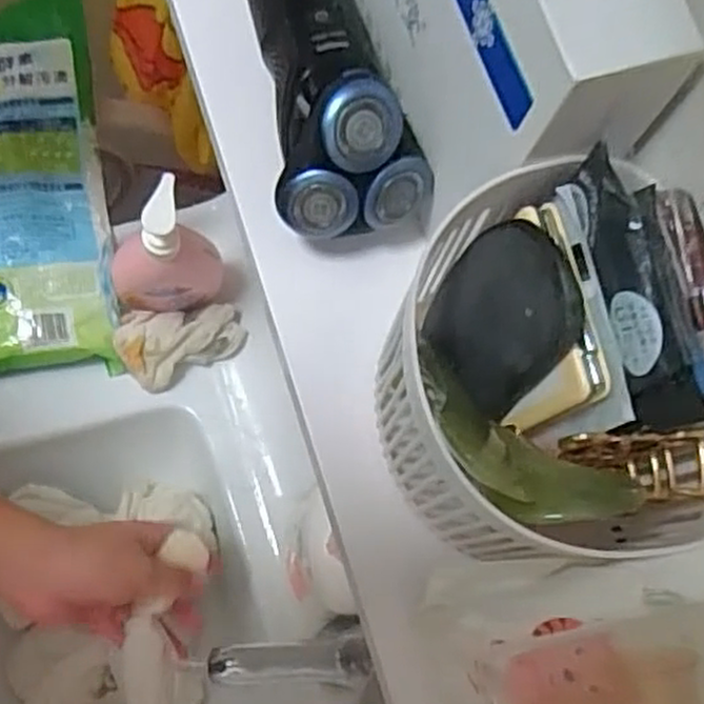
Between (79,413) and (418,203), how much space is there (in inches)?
17.28

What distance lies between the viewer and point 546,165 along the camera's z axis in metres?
0.26

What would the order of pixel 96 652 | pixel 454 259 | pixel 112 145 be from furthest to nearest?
pixel 112 145
pixel 96 652
pixel 454 259

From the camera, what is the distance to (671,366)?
221 millimetres

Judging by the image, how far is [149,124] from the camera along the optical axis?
0.75 metres

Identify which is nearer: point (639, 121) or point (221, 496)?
point (639, 121)

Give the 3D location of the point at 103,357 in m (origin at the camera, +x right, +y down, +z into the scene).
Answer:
(-0.213, 0.005, 0.640)

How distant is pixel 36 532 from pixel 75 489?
20.4 cm

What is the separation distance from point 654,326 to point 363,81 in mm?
129

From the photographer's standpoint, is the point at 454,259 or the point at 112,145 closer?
the point at 454,259

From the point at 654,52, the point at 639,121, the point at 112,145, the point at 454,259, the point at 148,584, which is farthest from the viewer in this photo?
the point at 112,145

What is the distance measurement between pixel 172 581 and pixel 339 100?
1.169 ft

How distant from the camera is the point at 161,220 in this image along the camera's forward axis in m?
0.51

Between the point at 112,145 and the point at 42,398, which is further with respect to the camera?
the point at 112,145

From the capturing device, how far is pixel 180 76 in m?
0.69

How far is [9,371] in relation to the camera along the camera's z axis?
2.061 ft

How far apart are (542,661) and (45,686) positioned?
0.56 metres

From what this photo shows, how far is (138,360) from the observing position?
2.087ft

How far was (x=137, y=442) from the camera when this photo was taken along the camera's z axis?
661 mm

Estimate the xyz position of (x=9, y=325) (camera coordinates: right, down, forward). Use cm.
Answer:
(-28.0, -2.2, 60.7)

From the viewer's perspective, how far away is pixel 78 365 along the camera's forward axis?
0.65 meters

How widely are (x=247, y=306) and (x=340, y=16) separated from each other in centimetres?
38.5

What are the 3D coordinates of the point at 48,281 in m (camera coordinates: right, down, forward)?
(-0.251, -0.057, 0.620)
